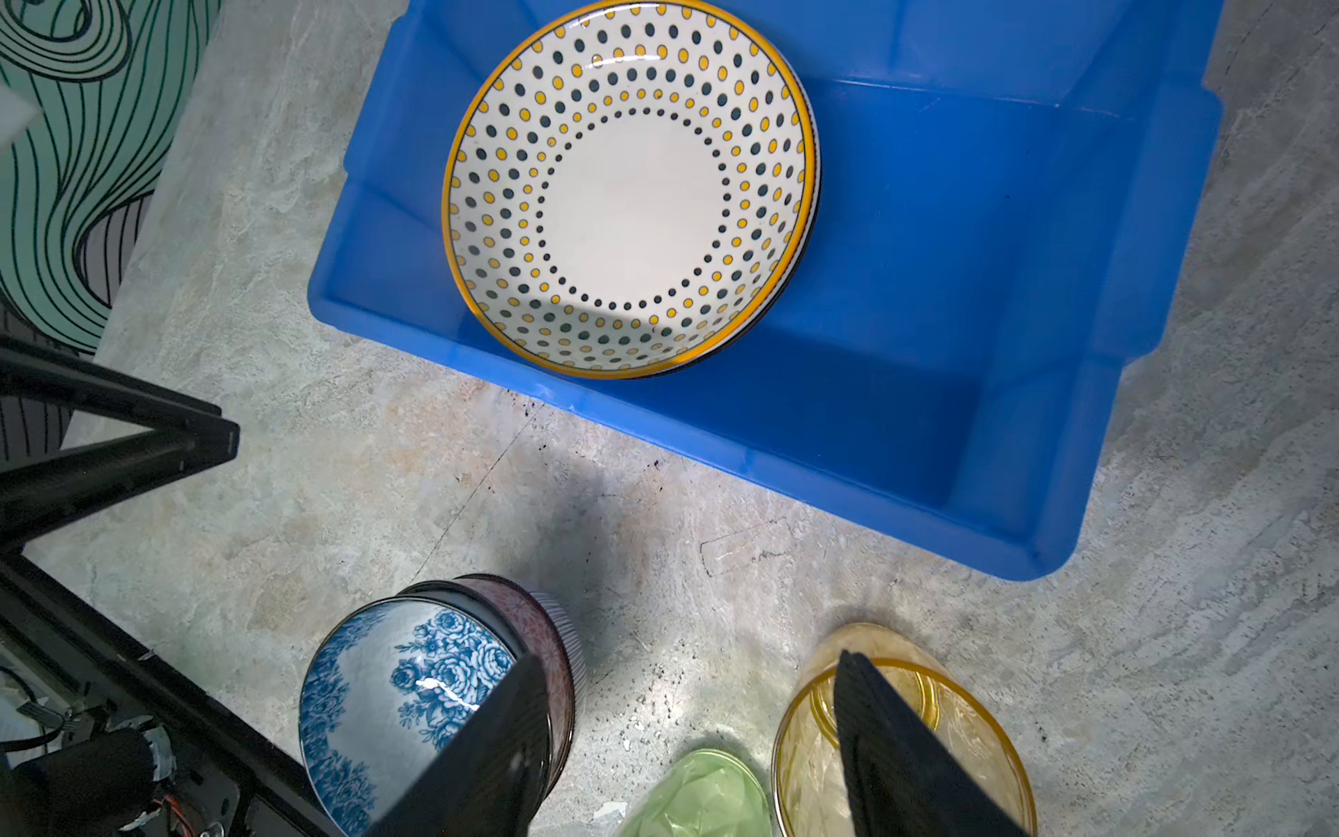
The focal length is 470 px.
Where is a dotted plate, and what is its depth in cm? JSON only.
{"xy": [630, 193], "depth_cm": 27.8}
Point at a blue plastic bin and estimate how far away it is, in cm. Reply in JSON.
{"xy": [1020, 123], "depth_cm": 25.6}
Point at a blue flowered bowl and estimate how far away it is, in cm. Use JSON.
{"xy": [411, 660], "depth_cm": 22.8}
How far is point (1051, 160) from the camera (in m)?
0.25
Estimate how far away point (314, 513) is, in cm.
36.0
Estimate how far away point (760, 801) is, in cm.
24.3
